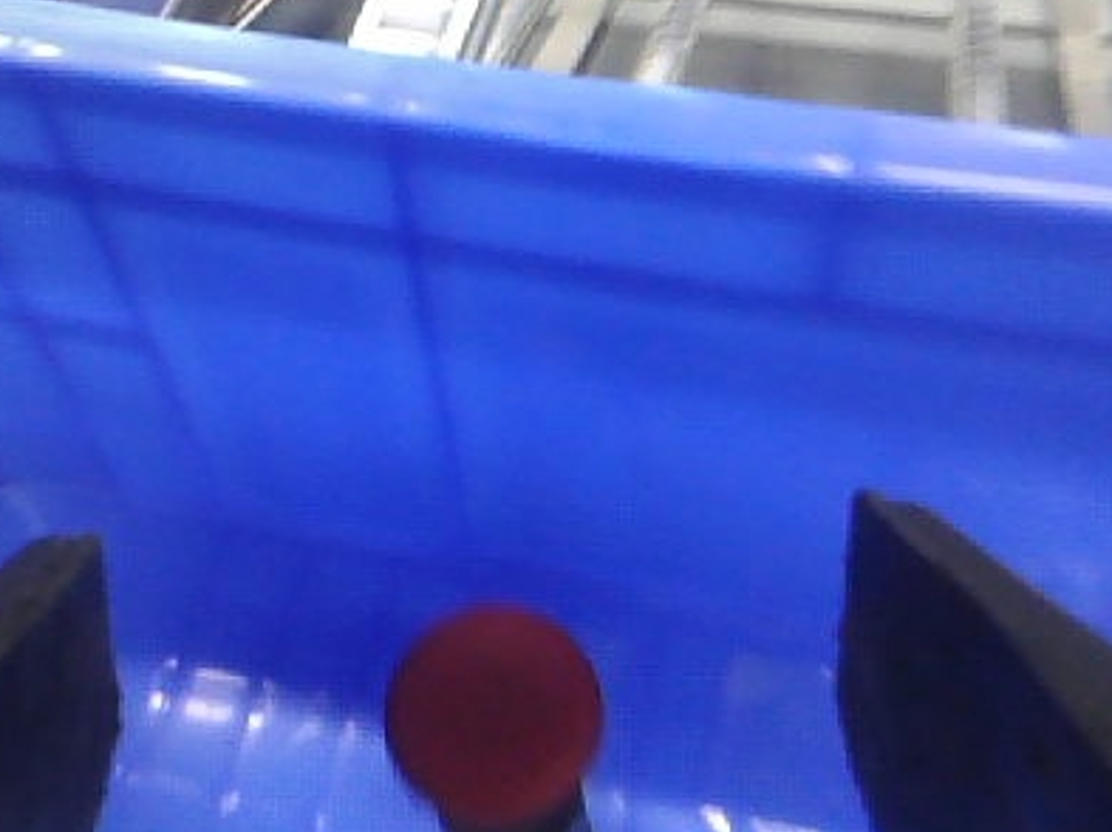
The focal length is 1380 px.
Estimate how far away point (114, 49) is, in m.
0.226
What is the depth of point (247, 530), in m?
0.341
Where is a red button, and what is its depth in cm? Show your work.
Pixel: (496, 711)
Edge pixels: (435, 626), (556, 807)
Apparent size = √((556 - 435)² + (807 - 626)²) = 218 px
Actual size ≈ 3.6 cm
Depth = focal length · actual size / apparent size = 1380 · 3.6 / 218 = 22.8 cm
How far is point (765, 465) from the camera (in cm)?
26.5
